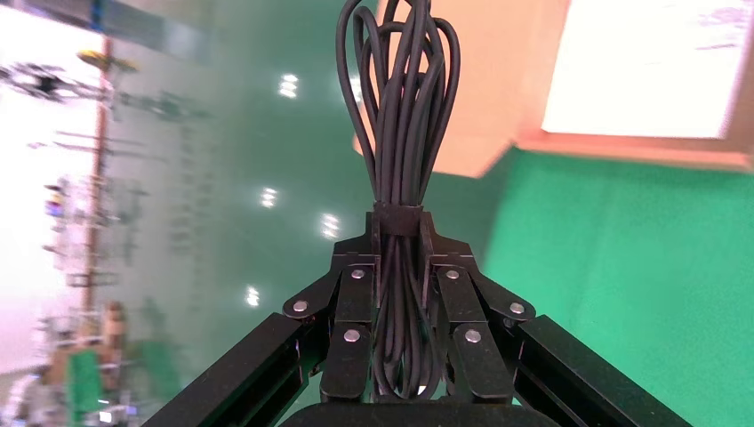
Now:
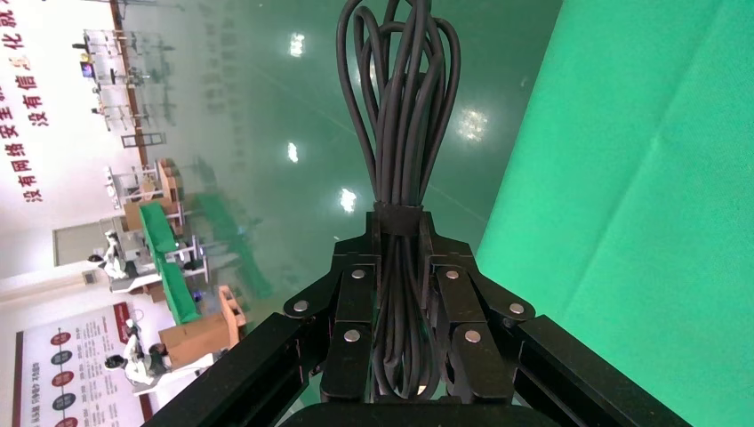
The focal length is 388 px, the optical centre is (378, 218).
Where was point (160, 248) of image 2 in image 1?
[81, 407]
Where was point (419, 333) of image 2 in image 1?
moved
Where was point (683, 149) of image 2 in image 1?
hidden
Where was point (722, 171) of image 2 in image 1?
hidden
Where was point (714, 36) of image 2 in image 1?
[590, 285]
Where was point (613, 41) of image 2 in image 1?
[526, 276]
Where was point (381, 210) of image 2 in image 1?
on the gripper
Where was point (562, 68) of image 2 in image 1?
hidden
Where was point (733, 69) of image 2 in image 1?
[607, 311]
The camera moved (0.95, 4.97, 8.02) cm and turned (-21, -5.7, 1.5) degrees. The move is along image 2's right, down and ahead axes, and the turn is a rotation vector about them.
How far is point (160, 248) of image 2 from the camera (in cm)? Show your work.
Match in image 1: (81, 407)
Lens distortion: small
Corrected for the turn = (81, 407) rotated by (21, 5.7, -1.5) degrees = (165, 251)
Parallax in x = 165 - 160 = 5 px, too small to triangulate
Depth by eye ≈ 467.9 cm
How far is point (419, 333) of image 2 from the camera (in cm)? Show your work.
Match in image 1: it moved, so can't triangulate
Depth by eye ≈ 15.4 cm
